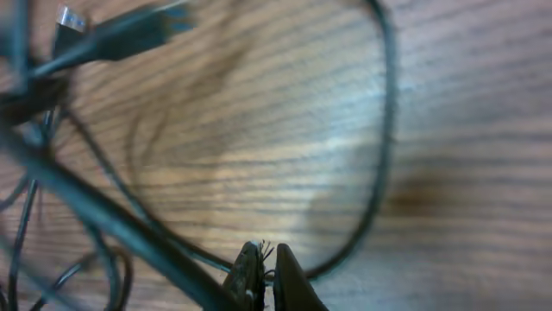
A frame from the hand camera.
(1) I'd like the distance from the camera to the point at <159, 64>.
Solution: 17.4 cm.
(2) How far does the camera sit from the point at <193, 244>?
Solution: 16.6 cm.
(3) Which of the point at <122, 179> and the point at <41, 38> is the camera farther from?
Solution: The point at <41, 38>.
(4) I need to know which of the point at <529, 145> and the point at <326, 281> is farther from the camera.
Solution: The point at <326, 281>.
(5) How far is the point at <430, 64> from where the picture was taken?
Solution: 12.2 cm.
